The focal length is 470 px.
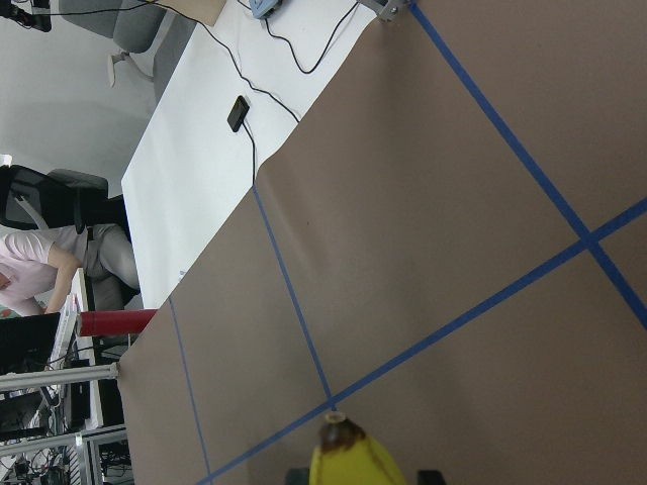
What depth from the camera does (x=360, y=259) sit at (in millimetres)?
630

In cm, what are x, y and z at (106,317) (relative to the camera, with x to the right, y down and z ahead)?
(-56.6, 20.1, 121.6)

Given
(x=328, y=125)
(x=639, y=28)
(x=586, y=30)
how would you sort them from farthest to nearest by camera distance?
1. (x=328, y=125)
2. (x=586, y=30)
3. (x=639, y=28)

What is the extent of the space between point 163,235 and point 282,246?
0.744 metres

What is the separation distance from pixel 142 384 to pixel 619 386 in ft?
3.530

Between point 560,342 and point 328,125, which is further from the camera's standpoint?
point 328,125

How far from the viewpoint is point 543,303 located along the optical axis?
0.447m

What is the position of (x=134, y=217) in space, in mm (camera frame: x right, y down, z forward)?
(-633, -77, 1564)

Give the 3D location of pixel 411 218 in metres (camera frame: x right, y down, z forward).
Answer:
(0.107, -0.027, 0.569)

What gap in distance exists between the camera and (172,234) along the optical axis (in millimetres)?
1336

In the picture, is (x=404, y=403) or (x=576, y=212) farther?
(x=404, y=403)

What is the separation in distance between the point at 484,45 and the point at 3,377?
126.2 cm

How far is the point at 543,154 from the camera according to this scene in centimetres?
45.4

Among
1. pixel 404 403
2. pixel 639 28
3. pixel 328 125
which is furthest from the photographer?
pixel 328 125

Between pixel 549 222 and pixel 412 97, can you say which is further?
pixel 412 97

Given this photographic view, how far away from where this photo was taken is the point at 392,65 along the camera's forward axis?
60.5 centimetres

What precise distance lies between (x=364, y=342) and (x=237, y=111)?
0.684 m

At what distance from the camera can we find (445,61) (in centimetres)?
54.6

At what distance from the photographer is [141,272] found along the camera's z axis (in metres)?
1.498

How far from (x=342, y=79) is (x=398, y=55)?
4.13 inches

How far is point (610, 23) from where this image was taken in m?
0.415

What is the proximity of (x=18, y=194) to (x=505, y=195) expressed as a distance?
2.650 m

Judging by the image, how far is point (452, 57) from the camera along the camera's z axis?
1.764 ft
